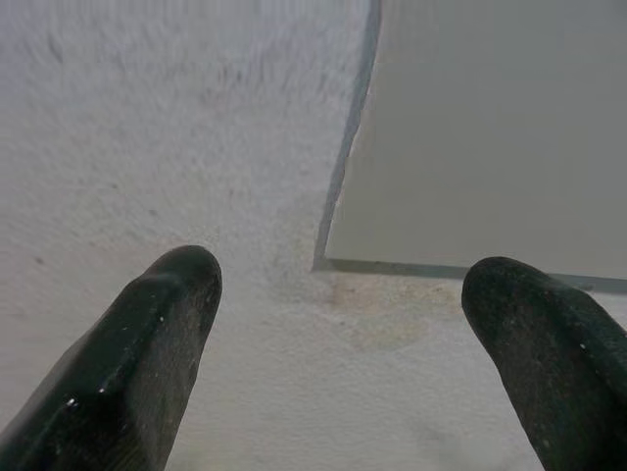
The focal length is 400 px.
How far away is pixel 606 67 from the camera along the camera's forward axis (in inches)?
5.45

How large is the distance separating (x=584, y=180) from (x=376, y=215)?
8.8 centimetres

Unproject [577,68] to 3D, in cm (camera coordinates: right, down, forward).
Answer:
(8.9, -5.9, 13.7)

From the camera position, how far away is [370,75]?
13.2cm

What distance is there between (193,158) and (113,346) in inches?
3.69

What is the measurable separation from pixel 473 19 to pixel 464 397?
0.705 feet

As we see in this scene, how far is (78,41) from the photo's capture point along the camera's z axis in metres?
0.12

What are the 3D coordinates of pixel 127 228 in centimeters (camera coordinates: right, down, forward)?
(-7.5, -0.4, 15.3)

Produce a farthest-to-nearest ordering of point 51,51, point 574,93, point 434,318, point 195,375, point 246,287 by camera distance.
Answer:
1. point 434,318
2. point 246,287
3. point 574,93
4. point 51,51
5. point 195,375

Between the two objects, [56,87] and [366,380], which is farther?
[366,380]

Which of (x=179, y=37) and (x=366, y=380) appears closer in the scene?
(x=179, y=37)

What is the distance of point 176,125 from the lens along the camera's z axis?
134mm

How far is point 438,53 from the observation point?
0.13 m

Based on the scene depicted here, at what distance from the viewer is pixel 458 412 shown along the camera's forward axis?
257 millimetres

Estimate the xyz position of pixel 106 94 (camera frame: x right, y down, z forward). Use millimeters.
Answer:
(-69, -46, 126)

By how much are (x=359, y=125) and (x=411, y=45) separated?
0.099 feet

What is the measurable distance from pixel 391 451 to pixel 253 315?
159mm

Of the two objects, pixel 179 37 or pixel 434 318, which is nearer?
pixel 179 37

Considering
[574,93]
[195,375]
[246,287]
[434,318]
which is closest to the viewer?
[195,375]

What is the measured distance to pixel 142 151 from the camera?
138mm

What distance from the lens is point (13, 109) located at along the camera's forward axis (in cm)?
12.5

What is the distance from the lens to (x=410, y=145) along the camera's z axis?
0.15 m

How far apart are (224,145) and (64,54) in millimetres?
54
